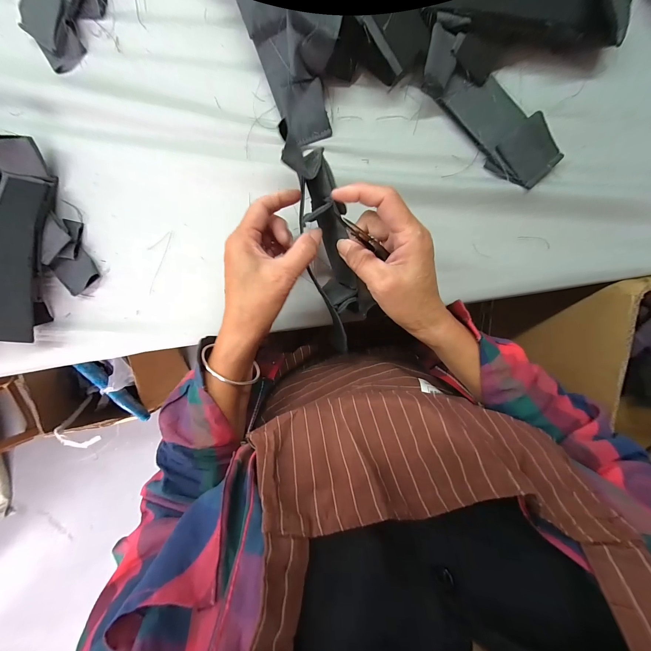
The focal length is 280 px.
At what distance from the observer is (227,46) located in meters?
0.292

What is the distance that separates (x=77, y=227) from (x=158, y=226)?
10.0 centimetres

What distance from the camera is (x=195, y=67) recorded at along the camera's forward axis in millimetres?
299

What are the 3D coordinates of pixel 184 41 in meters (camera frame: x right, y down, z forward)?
(-0.151, -0.304, 0.295)

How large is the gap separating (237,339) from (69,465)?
1.722m

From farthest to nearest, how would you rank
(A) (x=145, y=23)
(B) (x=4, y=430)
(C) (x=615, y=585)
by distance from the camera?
(B) (x=4, y=430), (A) (x=145, y=23), (C) (x=615, y=585)

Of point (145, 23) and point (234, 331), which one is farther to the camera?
point (145, 23)

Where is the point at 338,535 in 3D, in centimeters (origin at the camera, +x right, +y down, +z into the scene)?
(0.7, 11.5, 15.1)

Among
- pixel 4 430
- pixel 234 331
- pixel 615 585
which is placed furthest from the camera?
pixel 4 430

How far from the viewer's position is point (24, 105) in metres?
0.318

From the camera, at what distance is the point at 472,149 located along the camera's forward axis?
28.3 centimetres

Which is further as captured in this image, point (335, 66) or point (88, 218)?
point (88, 218)

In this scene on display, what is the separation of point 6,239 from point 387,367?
1.468 ft

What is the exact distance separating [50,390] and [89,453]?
1.687 feet

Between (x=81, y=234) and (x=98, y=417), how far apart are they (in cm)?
100.4

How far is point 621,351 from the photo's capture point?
28.8 centimetres

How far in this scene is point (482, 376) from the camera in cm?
25.0

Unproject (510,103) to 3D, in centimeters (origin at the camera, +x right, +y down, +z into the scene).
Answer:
(18.0, -21.6, 26.7)

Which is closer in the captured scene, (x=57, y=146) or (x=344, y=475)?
(x=344, y=475)

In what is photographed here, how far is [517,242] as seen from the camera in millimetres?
295

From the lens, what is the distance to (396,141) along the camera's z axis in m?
0.292

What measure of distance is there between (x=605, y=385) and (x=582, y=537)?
0.244m

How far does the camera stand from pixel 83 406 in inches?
38.56
